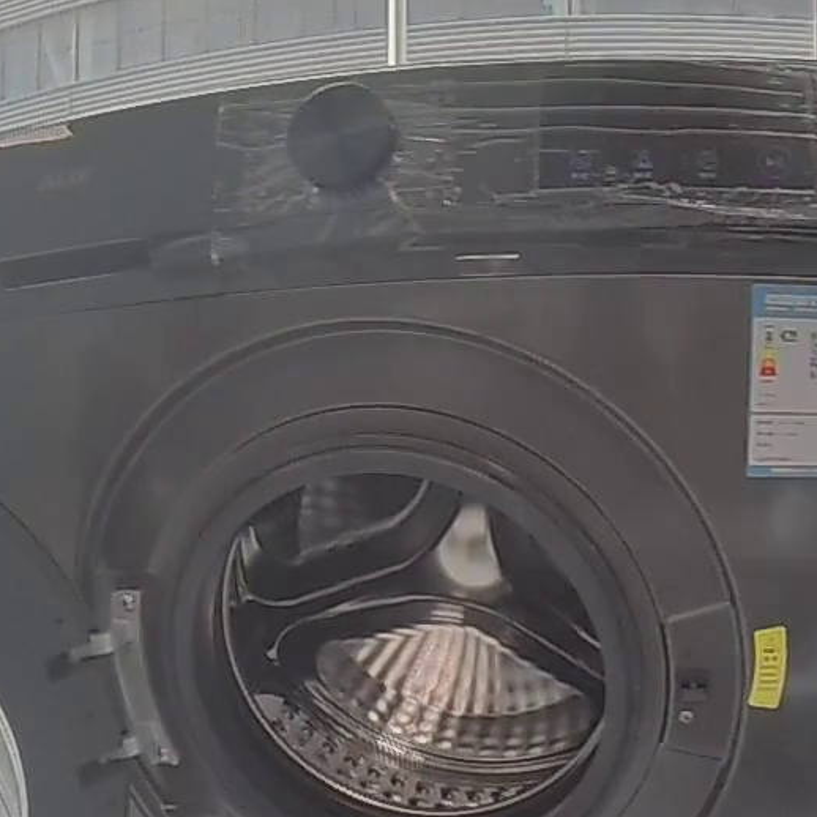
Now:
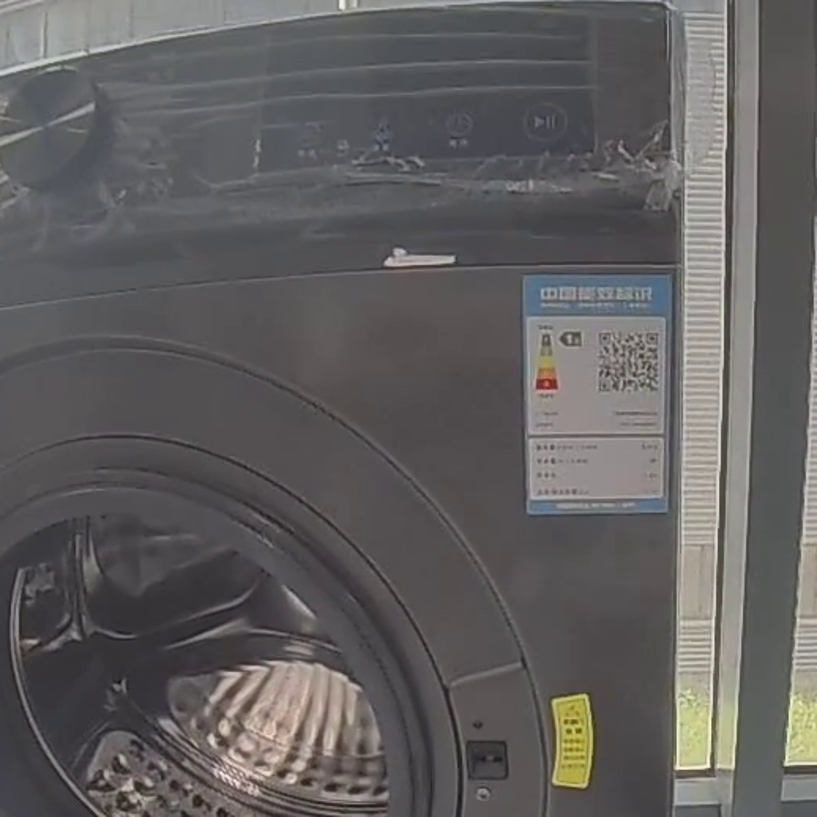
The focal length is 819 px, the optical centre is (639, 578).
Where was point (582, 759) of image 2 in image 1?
[776, 684]
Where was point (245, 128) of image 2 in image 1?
[521, 150]
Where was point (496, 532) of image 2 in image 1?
[717, 491]
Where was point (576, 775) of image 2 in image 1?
[770, 697]
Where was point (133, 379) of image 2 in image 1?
[405, 356]
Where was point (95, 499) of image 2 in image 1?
[359, 460]
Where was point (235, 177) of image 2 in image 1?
[515, 191]
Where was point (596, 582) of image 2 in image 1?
[792, 537]
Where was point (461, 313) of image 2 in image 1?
[699, 312]
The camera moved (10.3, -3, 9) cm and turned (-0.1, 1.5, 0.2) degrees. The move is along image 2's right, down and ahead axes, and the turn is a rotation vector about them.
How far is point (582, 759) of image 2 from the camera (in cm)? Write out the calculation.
In image 1: (776, 684)
Lens distortion: small
With the camera's turn undone = (776, 684) rotated by (0.1, -1.5, -0.2) degrees = (754, 682)
Shift in x = 754 − 582 = 172 px
Pixels from centre = 754 − 639 = 115 px
Depth = (focal length × move right − pixels from centre × move ahead) / shift = (819 × 10.3 − 115 × 9) / 172 = (8435.7 − 1035) / 172 = 7400.7 / 172 = 43.0 cm
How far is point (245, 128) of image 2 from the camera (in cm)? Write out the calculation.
In image 1: (521, 150)
Lens distortion: too large to triangulate
Depth ≈ 32.2 cm
